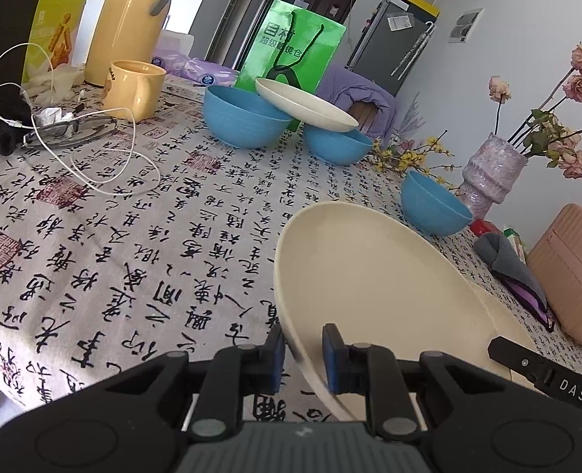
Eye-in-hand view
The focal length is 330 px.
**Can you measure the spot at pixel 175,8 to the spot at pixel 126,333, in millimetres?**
2993 millimetres

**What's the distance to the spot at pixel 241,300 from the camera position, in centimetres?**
24.6 centimetres

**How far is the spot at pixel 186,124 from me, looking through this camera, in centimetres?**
48.9 centimetres

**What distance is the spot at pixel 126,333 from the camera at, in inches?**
7.1 inches

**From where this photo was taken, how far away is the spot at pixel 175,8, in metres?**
2.181 metres

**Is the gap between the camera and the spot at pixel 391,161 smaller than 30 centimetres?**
no

